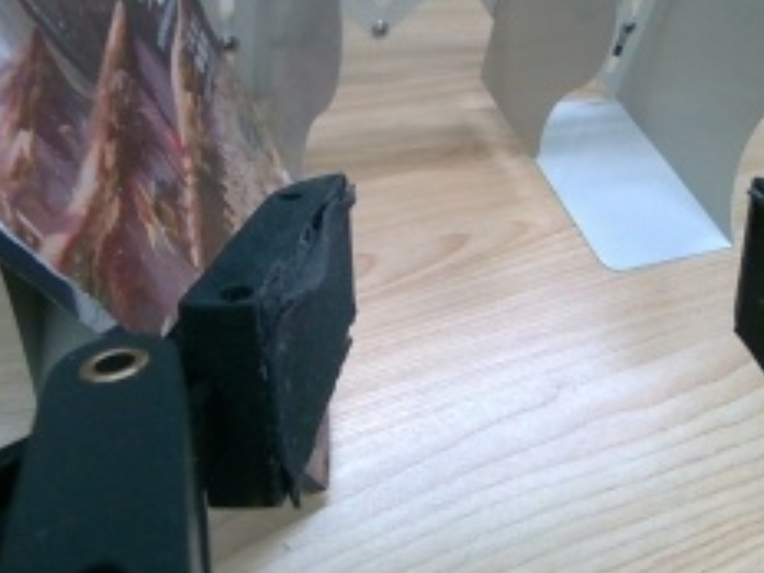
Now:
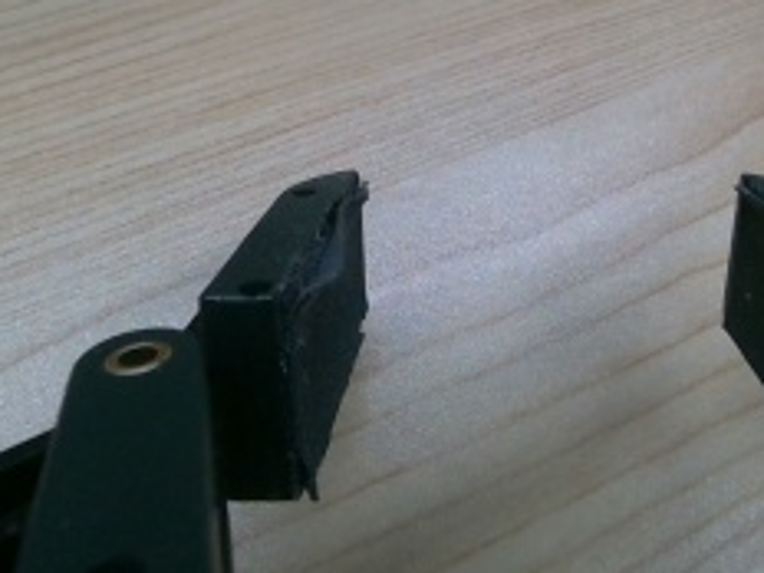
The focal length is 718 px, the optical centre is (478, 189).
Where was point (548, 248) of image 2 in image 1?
[658, 412]
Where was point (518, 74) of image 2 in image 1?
[640, 335]
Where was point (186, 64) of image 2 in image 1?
[507, 320]
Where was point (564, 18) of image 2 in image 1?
[658, 310]
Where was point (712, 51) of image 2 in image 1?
[724, 331]
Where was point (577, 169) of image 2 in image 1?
[668, 380]
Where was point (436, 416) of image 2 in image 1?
[622, 471]
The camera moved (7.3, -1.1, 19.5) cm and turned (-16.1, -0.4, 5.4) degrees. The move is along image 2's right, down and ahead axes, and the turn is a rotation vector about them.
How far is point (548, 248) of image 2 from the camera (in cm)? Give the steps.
In image 1: (658, 412)
Lens distortion: small
Corrected for the turn = (658, 412) rotated by (16.1, 0.4, -5.4) degrees = (666, 187)
Parallax in x = 666 − 548 = 118 px
Pixels from centre = 666 − 478 = 188 px
Depth = (focal length × move right − pixels from centre × move ahead) ÷ parallax = (718 × 7.3 − 188 × 19.5) ÷ 118 = (5241.4 − 3666) ÷ 118 = 1575.4 ÷ 118 = 13.4 cm
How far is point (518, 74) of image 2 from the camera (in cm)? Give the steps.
In image 1: (640, 335)
Lens distortion: small
Corrected for the turn = (640, 335) rotated by (16.1, 0.4, -5.4) degrees = (646, 116)
Parallax in x = 646 − 518 = 128 px
Pixels from centre = 646 − 478 = 168 px
Depth = (focal length × move right − pixels from centre × move ahead) ÷ parallax = (718 × 7.3 − 168 × 19.5) ÷ 128 = (5241.4 − 3276) ÷ 128 = 1965.4 ÷ 128 = 15.4 cm
